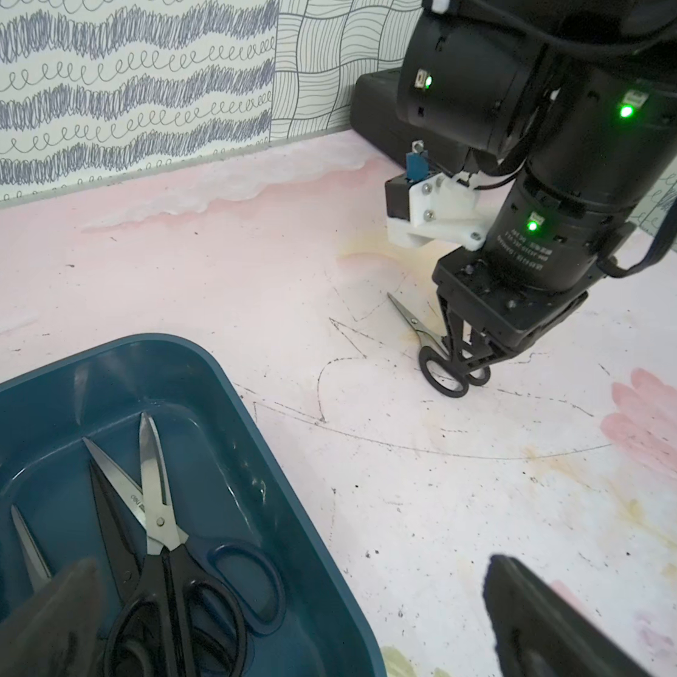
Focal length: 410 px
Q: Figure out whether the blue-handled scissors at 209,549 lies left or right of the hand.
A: left
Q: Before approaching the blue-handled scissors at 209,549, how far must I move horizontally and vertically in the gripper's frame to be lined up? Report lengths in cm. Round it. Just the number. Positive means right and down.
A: -5, 12
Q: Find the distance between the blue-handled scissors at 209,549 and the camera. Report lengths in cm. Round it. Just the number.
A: 25
